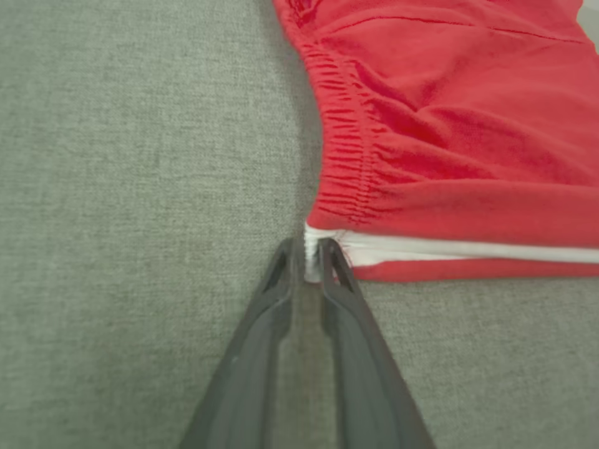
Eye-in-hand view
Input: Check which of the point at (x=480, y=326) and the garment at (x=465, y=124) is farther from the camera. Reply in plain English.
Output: Of the two, the point at (x=480, y=326) and the garment at (x=465, y=124), the farther is the garment at (x=465, y=124).
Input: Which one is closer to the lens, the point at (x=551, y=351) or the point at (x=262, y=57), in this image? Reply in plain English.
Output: Of the point at (x=551, y=351) and the point at (x=262, y=57), the lower depth value goes to the point at (x=551, y=351).
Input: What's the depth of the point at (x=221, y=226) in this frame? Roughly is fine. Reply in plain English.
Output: The point at (x=221, y=226) has a depth from the camera of 0.09 m.
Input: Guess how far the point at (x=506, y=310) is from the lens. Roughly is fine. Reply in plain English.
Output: In camera coordinates, the point at (x=506, y=310) has a depth of 0.10 m.
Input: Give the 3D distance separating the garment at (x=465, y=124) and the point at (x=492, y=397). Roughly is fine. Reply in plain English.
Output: Straight-line distance, the garment at (x=465, y=124) to the point at (x=492, y=397): 0.10 m.
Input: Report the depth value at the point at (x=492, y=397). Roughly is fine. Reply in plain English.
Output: Measured from the camera, the point at (x=492, y=397) is 0.09 m away.
